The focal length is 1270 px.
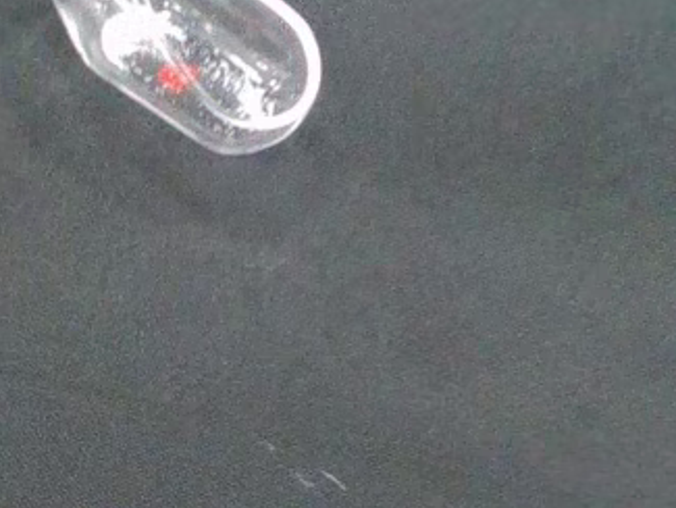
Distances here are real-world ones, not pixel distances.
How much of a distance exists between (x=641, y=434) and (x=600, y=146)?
0.07 meters

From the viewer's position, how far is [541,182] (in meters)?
0.29

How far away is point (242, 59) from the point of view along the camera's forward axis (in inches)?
11.34

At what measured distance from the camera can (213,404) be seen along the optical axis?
25.3cm

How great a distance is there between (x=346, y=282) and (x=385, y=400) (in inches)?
1.11

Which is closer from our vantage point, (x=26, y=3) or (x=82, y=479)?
(x=82, y=479)

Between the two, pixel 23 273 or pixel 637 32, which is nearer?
pixel 23 273

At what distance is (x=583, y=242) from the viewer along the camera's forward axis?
28.9 centimetres

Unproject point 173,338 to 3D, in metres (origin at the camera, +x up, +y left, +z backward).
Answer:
(-0.017, 0.034, -0.259)

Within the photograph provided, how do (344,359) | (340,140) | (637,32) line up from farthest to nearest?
(637,32)
(340,140)
(344,359)

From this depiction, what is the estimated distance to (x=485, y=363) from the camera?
0.881 feet

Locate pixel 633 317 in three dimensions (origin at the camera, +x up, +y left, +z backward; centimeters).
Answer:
(-1.4, -6.4, -28.1)

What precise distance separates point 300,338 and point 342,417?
0.02m

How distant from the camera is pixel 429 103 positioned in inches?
11.83

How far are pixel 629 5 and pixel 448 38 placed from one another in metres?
0.05

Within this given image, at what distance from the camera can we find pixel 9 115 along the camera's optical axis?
0.914 ft

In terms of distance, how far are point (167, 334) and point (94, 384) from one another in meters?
0.02

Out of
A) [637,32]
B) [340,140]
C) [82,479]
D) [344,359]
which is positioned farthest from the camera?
[637,32]

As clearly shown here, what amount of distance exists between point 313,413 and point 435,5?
4.54 inches

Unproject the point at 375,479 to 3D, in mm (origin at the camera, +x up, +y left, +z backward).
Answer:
(-45, -7, -251)

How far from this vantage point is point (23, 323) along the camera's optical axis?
25.4 centimetres

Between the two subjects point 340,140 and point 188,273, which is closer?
point 188,273

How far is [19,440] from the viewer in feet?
0.80
